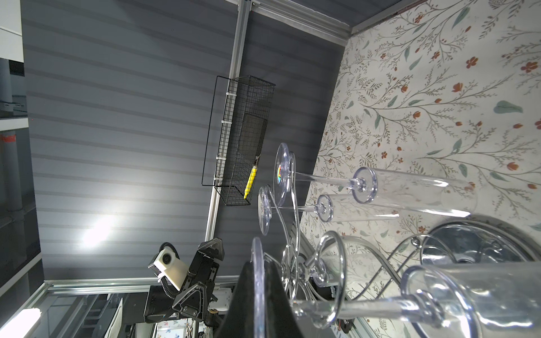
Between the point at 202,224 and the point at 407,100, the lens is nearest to the point at 407,100.
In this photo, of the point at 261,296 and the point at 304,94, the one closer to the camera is the point at 261,296.
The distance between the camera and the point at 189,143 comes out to 67.8 cm.
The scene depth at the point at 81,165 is 61.3 cm.
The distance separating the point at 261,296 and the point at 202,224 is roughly 75.8 cm.
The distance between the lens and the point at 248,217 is 81.4 cm.
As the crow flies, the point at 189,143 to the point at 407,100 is 64.4 cm.
